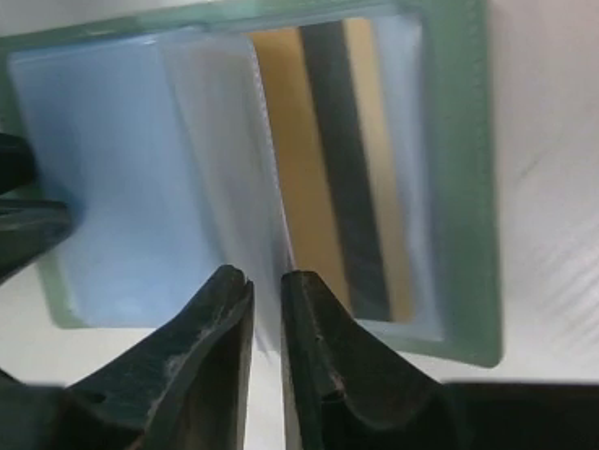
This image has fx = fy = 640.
Input: depth of pixel (559, 306)
I need it in millimetres.
Output: 196 mm.
Input: Pixel (473, 161) or pixel (304, 311): which one is nearer the camera?
Output: Pixel (304, 311).
Input: How far off is pixel (398, 335) from whoever took this picture? I need it in millimetres.
Output: 210 mm.
Input: Tell me how far into the scene pixel (283, 93) sits, measured from the camera. I need it in millimetres.
Output: 180 mm.
